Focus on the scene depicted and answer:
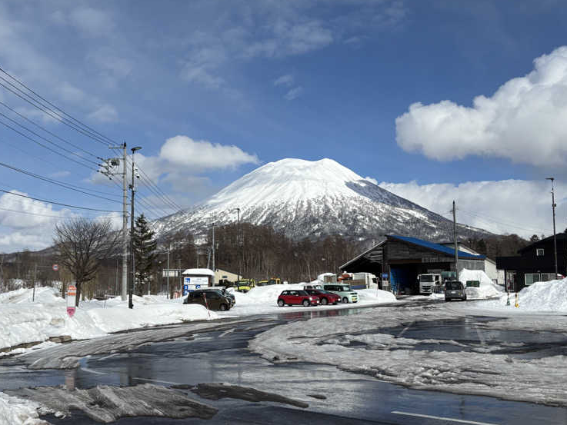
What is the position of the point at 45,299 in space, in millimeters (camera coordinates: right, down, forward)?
(-24447, 8921, 56210)

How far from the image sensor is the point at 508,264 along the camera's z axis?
7780 centimetres

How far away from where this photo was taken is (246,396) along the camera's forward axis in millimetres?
9604

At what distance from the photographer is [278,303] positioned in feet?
158

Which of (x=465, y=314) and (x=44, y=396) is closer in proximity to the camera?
(x=44, y=396)

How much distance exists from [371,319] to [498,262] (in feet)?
190

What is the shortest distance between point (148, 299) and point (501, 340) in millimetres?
49307

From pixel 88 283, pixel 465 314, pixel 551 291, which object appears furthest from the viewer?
pixel 88 283

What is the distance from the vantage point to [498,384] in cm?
1024

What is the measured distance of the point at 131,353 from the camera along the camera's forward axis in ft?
55.2

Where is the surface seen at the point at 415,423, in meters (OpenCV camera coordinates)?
(1.83, 2.93, 7.53)

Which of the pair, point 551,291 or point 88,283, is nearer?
point 551,291

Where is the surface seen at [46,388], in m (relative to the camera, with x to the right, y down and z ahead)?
(-4.60, 3.43, 10.67)

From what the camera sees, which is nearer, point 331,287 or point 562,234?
point 331,287

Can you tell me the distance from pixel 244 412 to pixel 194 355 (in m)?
8.03

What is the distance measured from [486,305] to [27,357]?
34.1 m

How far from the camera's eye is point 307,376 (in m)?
11.6

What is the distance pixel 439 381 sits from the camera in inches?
422

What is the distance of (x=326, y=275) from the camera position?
7924cm

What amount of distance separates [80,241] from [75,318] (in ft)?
78.8

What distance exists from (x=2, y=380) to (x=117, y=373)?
2.41m

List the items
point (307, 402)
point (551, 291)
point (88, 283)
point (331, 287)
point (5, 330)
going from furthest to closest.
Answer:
point (88, 283) → point (331, 287) → point (551, 291) → point (5, 330) → point (307, 402)

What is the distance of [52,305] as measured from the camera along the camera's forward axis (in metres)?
31.3
